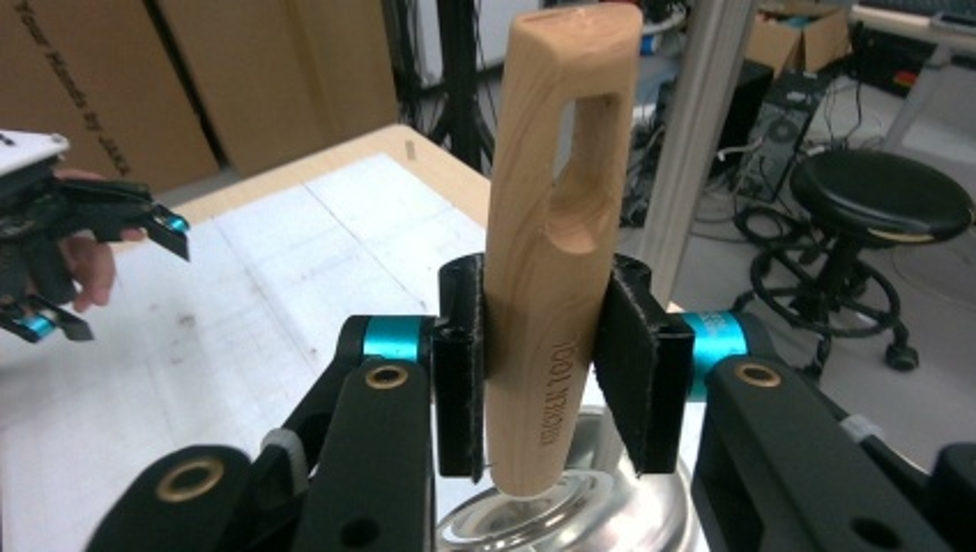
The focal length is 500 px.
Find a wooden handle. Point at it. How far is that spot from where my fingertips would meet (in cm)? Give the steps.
Where the fingertips would meet: at (527, 304), depth ≈ 11.2 cm
Wooden handle: at (574, 44), depth ≈ 6.5 cm
Ahead = object depth - fingertip depth = 6.5 - 11.2 = -4.7 cm
Right of the fingertips ≈ 0.3 cm
Down from the fingertips ≈ -3.7 cm
Straight-line distance = √(ahead² + right² + down²) = √((-4.7)² + 0.3² + (-3.7)²) = 6.0 cm
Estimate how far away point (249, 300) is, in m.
0.551
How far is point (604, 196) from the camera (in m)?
0.081
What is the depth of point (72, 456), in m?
0.423
